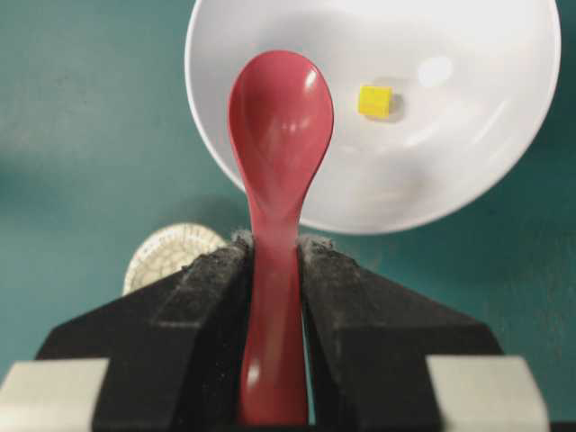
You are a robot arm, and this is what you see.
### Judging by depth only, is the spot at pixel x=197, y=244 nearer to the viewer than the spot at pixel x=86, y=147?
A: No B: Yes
B: Yes

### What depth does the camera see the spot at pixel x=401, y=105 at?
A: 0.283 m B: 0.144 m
A: 0.283 m

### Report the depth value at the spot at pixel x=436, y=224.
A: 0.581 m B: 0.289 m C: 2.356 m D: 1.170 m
B: 0.289 m

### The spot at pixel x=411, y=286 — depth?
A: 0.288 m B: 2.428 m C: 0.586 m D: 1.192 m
A: 0.288 m

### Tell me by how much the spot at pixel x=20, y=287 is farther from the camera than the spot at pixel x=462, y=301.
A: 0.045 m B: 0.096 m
A: 0.045 m

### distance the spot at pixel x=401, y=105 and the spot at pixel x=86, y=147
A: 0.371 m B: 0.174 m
B: 0.174 m

